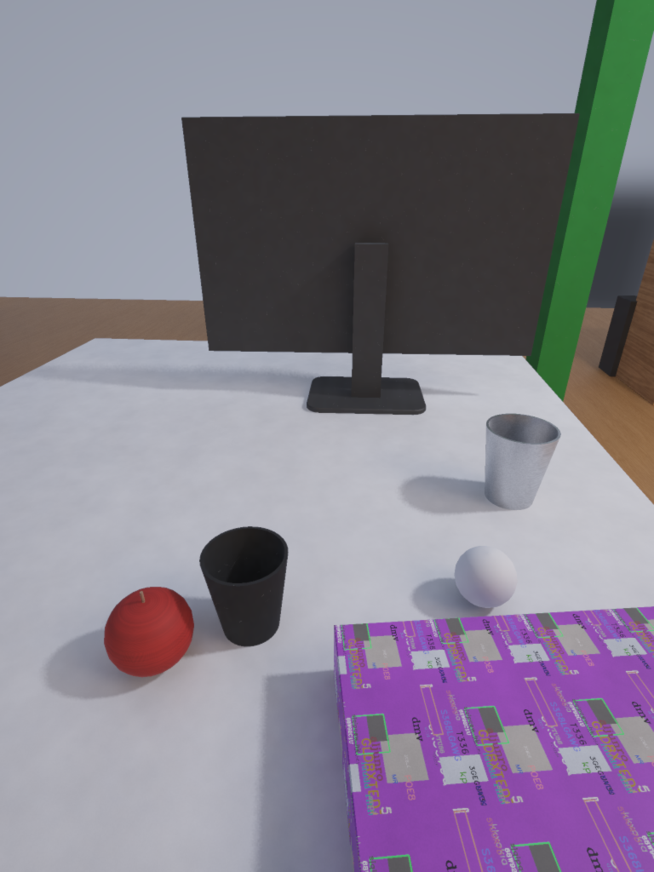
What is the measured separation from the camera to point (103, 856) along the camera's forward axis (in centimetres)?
28.4

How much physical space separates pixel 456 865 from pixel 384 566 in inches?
10.92

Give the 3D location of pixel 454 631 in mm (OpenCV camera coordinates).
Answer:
(98, 150, 364)

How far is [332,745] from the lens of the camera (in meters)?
0.341

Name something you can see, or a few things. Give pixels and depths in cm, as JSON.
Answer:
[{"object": "cup", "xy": [516, 459], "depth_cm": 55.3}]

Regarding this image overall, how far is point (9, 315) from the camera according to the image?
423.9cm

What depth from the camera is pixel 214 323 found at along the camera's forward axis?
2.869 feet

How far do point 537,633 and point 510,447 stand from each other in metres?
0.238

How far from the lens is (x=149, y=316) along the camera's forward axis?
420.2cm

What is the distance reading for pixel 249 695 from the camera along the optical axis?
37.5cm

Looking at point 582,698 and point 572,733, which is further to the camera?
point 582,698

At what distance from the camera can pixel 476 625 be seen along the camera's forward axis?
36.9cm

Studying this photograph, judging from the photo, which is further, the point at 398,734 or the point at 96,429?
the point at 96,429

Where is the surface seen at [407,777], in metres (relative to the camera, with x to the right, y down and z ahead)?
(0.046, 0.197, 0.273)

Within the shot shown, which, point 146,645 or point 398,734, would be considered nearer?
point 398,734

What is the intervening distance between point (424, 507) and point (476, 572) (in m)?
0.172

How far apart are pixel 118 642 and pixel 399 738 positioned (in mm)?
216

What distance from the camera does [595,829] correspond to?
25.1cm
